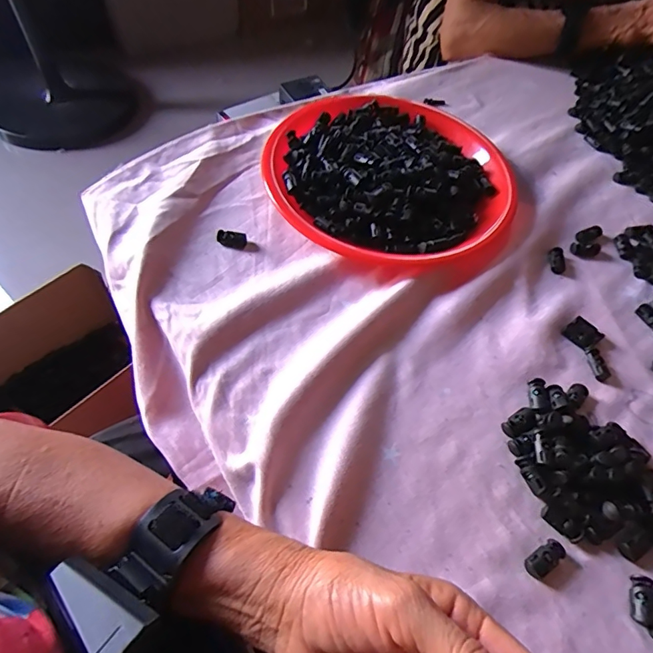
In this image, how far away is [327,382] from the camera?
35.1 cm

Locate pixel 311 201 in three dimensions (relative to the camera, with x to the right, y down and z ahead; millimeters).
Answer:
(-15, -123, 444)

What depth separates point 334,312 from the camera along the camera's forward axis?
39.8 cm

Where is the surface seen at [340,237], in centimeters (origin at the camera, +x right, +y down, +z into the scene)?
(1.3, -8.5, 43.1)

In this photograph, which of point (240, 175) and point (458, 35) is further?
point (458, 35)

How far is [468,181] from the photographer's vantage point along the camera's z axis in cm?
46.7

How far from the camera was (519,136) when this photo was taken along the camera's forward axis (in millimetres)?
552

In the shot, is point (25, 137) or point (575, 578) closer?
point (575, 578)

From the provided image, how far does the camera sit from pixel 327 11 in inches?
61.63

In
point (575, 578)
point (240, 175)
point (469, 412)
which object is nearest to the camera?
point (575, 578)

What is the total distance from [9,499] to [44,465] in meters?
0.023

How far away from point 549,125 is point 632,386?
0.360 metres

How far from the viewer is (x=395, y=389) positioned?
0.361 m

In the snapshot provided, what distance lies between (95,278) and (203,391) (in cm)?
56.0

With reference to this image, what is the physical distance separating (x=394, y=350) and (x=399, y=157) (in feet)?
0.675

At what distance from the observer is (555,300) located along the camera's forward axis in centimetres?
41.9

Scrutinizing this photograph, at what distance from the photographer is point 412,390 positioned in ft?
1.191

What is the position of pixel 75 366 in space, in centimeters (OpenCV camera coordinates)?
(-47.2, 7.5, 85.1)

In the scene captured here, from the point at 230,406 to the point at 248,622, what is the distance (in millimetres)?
144

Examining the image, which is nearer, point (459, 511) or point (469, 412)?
point (459, 511)

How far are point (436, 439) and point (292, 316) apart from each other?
0.505 ft

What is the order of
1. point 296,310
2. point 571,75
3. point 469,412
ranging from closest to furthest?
point 469,412 < point 296,310 < point 571,75

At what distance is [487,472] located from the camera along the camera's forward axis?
33.1cm
